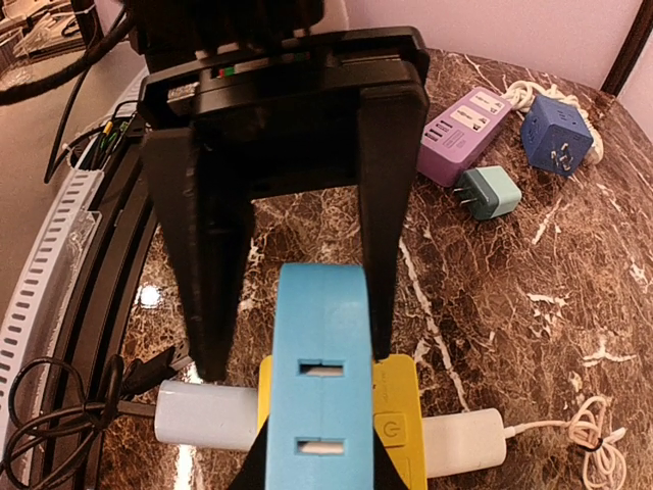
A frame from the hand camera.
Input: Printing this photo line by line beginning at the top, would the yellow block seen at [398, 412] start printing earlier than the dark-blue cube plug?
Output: no
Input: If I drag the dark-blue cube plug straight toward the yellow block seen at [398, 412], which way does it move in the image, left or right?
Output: left
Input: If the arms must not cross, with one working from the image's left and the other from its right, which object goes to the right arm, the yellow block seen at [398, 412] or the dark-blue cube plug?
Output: the dark-blue cube plug
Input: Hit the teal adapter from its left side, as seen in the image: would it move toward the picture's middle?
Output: no
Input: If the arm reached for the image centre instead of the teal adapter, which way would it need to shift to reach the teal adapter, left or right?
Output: right
